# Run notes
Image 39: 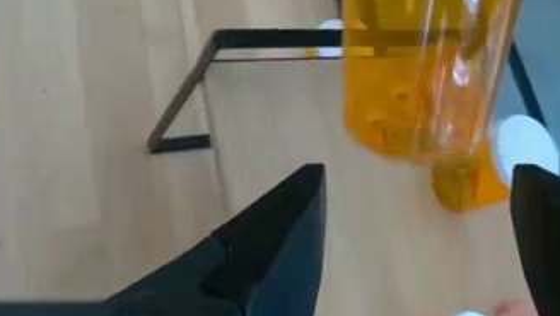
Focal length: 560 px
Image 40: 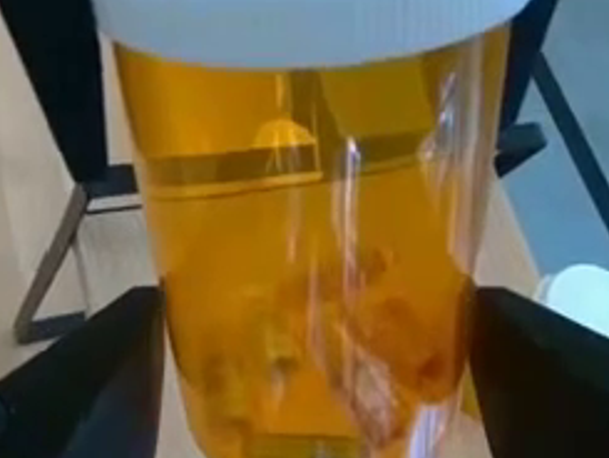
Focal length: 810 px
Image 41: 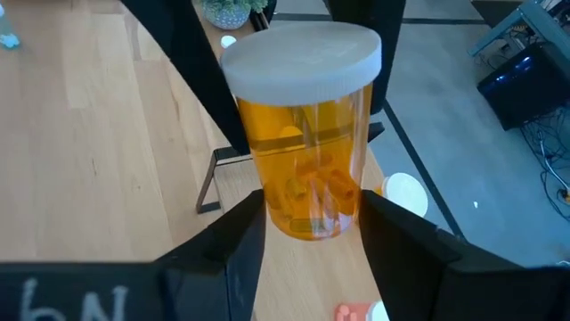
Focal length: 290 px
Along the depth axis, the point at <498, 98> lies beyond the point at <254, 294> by 219.9 cm.
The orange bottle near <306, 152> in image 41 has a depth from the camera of 8.3 cm.
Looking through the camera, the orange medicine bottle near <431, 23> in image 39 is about 11.1 cm away.
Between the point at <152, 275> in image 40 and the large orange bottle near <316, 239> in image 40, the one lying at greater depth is the point at <152, 275> in image 40.
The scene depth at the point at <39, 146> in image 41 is 36.5 cm.
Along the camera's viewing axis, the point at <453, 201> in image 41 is 170.6 cm out.
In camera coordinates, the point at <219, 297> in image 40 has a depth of 9.1 cm.
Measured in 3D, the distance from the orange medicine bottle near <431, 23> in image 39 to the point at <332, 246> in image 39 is 20.2 cm.
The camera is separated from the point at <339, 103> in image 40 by 7.5 cm.
